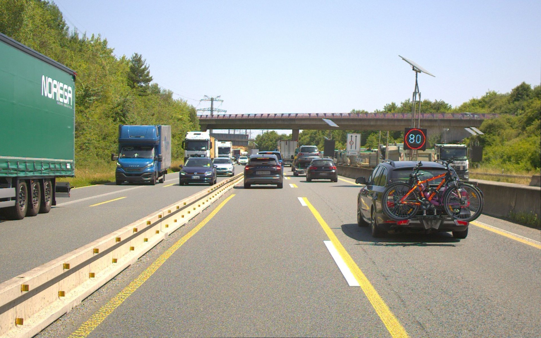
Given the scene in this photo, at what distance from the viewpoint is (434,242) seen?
17063 mm

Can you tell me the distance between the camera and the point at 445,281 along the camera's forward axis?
468 inches

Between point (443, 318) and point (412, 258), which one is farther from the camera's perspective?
point (412, 258)

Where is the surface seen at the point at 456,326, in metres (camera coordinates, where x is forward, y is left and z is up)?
(8.81, -1.71, -1.46)

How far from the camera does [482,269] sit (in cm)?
1327

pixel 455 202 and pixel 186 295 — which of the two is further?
pixel 455 202

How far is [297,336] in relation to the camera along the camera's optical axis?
27.0 ft

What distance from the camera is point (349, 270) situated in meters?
12.9

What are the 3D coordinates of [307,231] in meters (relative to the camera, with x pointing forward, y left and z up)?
(19.38, -0.78, -1.31)

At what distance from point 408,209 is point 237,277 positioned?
4.97 m

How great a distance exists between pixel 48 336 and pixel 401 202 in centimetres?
952

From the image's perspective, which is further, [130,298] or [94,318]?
[130,298]

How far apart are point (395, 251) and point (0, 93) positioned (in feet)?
29.4

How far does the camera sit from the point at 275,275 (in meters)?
12.2

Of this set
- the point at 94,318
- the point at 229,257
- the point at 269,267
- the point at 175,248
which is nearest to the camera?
the point at 94,318

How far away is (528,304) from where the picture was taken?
10.1 meters

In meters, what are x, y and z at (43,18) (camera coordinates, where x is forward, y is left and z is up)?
(76.63, 17.87, 11.59)

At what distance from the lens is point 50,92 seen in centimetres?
2387

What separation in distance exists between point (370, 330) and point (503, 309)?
1.92 meters

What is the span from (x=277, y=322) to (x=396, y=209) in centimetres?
747

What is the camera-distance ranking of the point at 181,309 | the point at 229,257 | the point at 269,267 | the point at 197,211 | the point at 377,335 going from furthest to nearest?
the point at 197,211 → the point at 229,257 → the point at 269,267 → the point at 181,309 → the point at 377,335

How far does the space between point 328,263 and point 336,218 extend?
9396mm

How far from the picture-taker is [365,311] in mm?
9504
